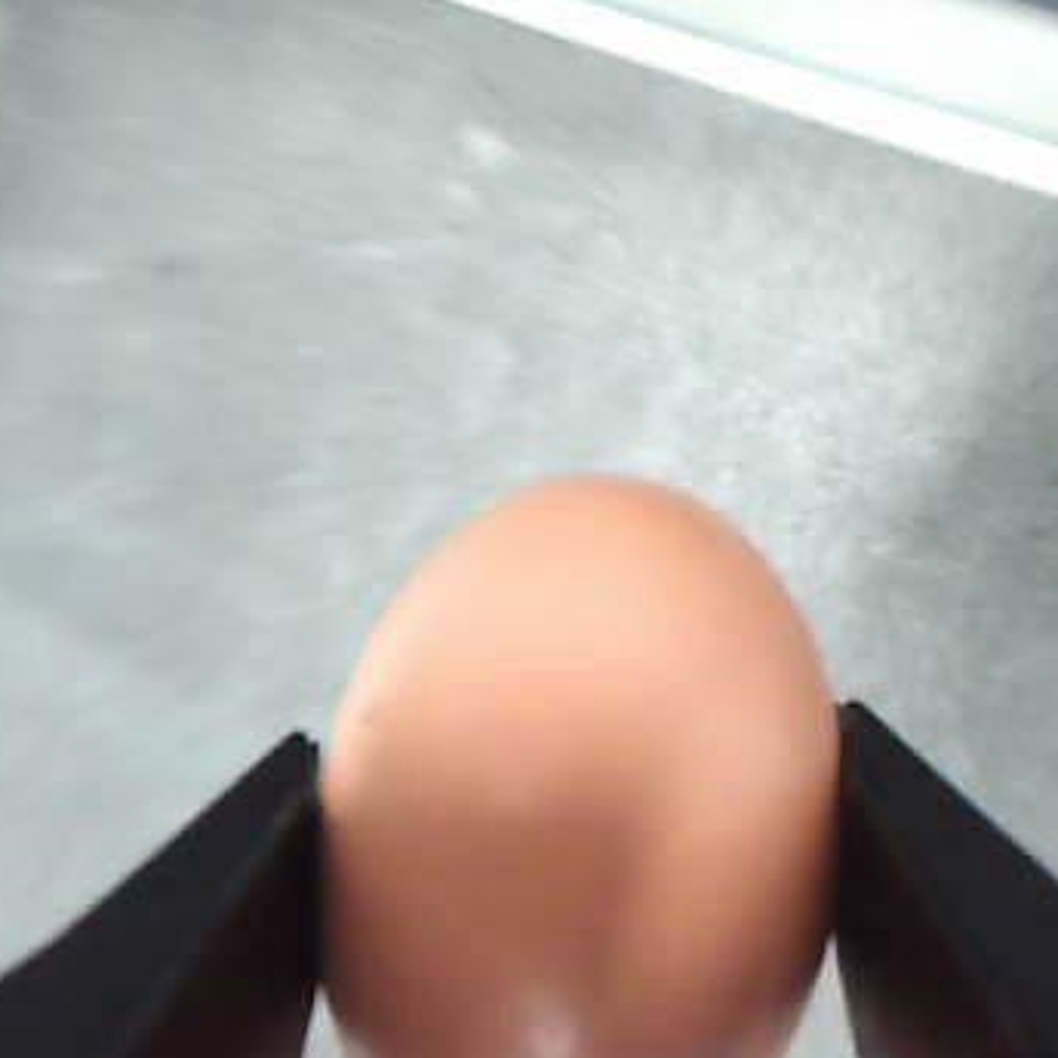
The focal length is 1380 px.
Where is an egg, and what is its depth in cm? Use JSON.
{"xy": [582, 773], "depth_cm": 9.5}
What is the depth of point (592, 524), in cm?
10.8
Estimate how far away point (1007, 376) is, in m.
0.24
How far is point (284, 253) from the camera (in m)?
0.28
